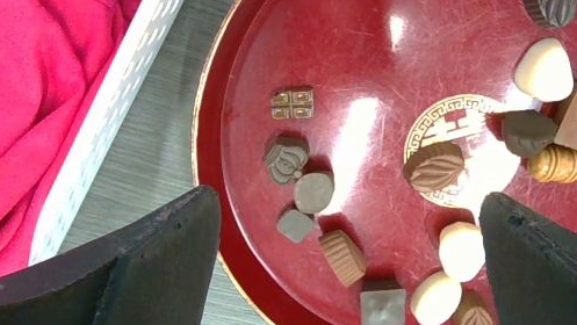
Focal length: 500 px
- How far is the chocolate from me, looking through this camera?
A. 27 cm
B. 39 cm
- A
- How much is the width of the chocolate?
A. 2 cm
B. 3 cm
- B
